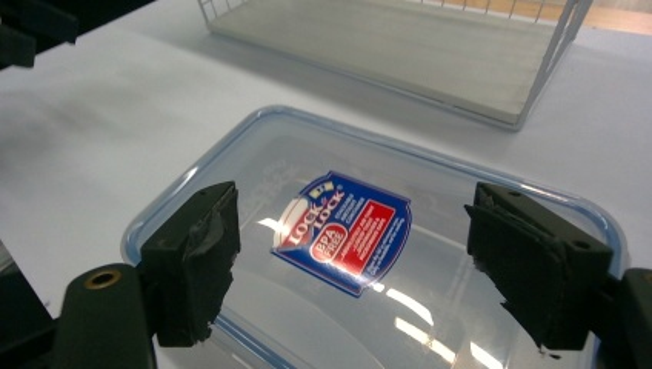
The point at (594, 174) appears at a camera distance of 235 mm.
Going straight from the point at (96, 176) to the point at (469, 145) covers 321 mm.
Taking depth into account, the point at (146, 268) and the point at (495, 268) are 83 mm apart.
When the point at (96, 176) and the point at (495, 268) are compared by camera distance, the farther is the point at (96, 176).
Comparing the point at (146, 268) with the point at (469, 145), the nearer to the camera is the point at (146, 268).
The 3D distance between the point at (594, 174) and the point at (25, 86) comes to 592 mm.
